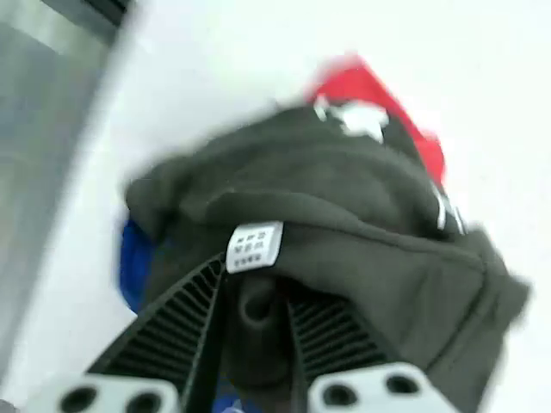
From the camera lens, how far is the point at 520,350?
255mm

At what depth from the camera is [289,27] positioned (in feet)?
1.129

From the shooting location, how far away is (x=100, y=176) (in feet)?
1.267

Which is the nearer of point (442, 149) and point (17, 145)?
point (442, 149)

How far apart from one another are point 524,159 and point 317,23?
19.7cm

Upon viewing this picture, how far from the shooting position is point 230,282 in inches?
4.58

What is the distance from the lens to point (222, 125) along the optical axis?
349 millimetres

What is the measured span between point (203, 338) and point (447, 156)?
24.9cm

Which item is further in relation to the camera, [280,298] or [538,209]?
[538,209]

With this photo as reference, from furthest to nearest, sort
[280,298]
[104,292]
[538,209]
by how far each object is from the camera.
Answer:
[104,292]
[538,209]
[280,298]

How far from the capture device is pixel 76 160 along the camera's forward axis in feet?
1.311

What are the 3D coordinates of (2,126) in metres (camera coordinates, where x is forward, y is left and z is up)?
(0.377, 0.264, 0.078)

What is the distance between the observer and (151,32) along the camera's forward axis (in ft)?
1.291

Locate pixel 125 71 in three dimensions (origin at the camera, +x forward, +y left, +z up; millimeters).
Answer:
(397, 152, 138)

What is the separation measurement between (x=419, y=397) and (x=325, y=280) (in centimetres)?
3.7

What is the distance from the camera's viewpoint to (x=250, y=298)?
0.365ft
